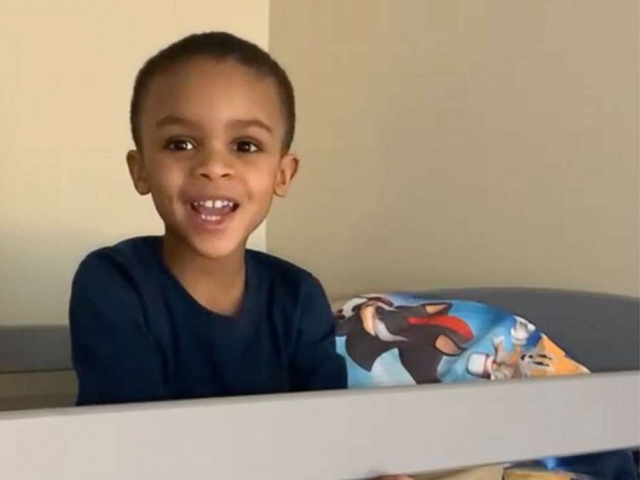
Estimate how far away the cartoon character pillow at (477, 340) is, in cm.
103.2
